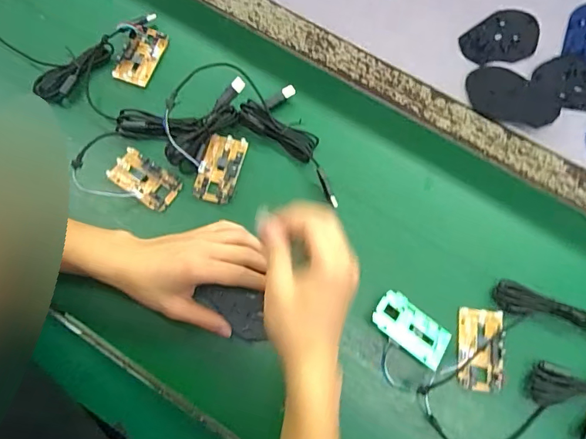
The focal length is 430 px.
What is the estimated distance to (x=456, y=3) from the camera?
56.9 centimetres

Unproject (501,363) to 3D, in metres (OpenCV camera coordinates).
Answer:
(0.210, 0.145, 0.430)

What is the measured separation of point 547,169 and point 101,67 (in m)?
0.555

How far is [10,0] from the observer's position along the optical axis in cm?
58.2

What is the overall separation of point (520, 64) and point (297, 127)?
299 millimetres

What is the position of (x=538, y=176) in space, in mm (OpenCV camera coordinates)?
(284, -49, 496)

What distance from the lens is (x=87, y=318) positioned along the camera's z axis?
1.500ft

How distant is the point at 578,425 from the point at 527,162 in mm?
281

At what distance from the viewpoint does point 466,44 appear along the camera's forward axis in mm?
548

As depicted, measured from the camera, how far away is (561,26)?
1.985 feet

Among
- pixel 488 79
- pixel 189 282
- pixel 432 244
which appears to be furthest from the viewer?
pixel 488 79

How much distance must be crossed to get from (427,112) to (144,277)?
0.374m

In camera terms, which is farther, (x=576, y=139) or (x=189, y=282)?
(x=576, y=139)

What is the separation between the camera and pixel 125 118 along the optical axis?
50.7 cm

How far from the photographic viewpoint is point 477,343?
0.436 m

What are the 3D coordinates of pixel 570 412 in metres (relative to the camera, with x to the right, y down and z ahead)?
(0.274, 0.191, 0.422)

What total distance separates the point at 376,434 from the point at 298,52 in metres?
0.452

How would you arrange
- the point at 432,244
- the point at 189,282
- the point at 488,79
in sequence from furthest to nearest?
the point at 488,79 → the point at 432,244 → the point at 189,282

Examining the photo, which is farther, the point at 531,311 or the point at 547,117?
the point at 547,117

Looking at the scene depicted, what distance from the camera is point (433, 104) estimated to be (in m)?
0.521

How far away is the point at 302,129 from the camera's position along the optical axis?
49.8 centimetres

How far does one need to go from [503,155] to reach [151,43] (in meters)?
0.458

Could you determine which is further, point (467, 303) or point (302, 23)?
point (302, 23)
